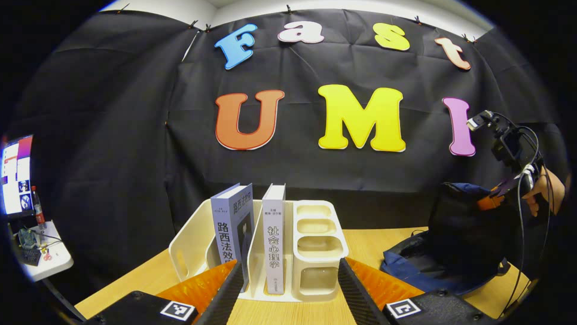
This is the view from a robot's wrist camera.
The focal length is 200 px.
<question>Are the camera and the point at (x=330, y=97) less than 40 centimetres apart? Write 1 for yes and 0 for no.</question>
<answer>0</answer>
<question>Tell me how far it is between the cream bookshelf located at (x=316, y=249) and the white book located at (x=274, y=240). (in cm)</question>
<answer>9.3 centimetres.</answer>
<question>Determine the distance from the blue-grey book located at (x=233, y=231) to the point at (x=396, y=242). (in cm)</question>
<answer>54.3 centimetres.</answer>
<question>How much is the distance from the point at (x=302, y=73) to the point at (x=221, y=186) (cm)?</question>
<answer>63.5 centimetres.</answer>
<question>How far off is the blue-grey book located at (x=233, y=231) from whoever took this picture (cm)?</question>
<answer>30.2 centimetres.</answer>
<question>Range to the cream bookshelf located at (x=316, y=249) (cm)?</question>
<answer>33.0 centimetres.</answer>
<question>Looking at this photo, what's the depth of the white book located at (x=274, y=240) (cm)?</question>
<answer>30.0 centimetres.</answer>
